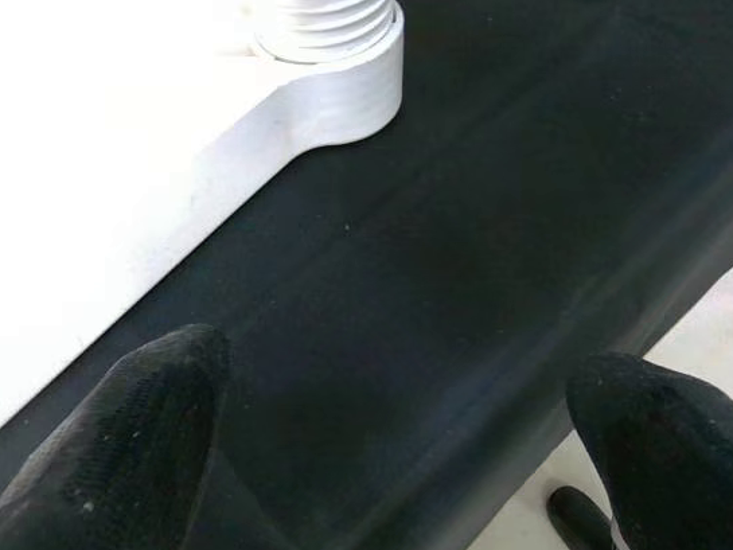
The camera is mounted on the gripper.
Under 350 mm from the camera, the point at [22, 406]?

yep

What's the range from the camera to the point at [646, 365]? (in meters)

Depth: 0.088 m.

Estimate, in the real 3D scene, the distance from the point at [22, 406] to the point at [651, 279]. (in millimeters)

~205 mm

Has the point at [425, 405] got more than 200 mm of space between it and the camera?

nope

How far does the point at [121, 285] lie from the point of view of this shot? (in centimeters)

The point at [121, 285] sits about 17.3 cm away.

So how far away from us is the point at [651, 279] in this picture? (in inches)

Maybe 7.3 in.

